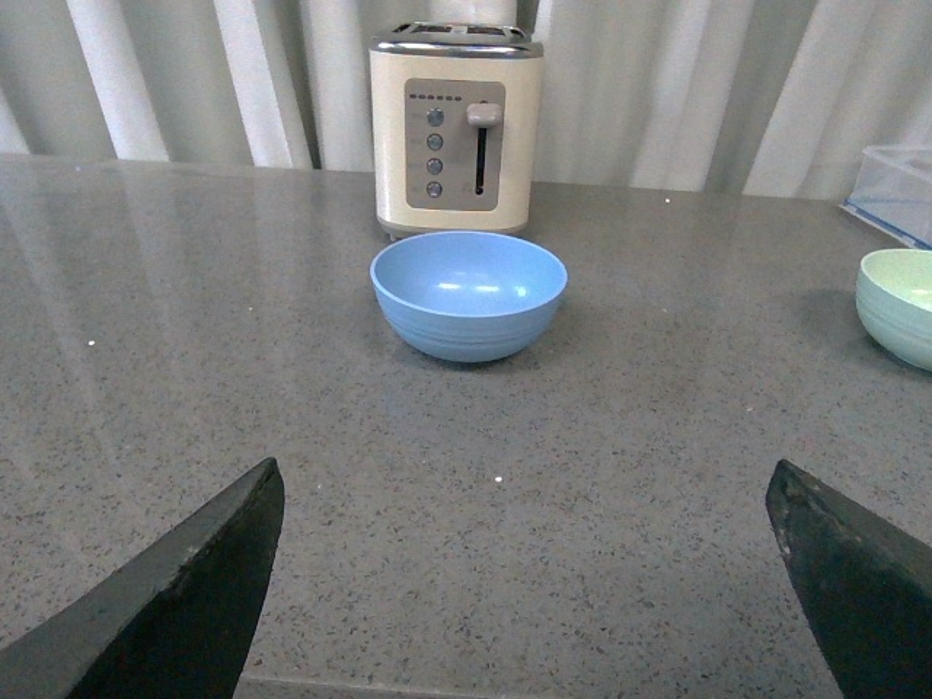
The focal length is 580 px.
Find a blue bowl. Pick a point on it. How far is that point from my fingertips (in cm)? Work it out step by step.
Where the fingertips would meet: at (516, 480), depth ≈ 10.2 cm
Blue bowl: at (463, 294), depth ≈ 46.5 cm
Ahead = object depth − fingertip depth = 46.5 − 10.2 = 36.3 cm
Right of the fingertips ≈ -1.0 cm
Down from the fingertips ≈ -7.2 cm
Total distance = √(ahead² + right² + down²) = √(36.3² + (-1.0)² + (-7.2)²) = 37.0 cm
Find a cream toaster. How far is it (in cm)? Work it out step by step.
Location: (455, 86)
Opposite edges: (373, 129), (536, 129)
Span in pixels = 536 − 373 = 163 px
True span ≈ 14.5 cm
Distance = focal length × true span ÷ span in pixels = 580 × 14.5 ÷ 163 = 51.6 cm
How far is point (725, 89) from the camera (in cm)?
69.0
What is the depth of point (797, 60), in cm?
67.0
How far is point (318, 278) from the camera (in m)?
0.51
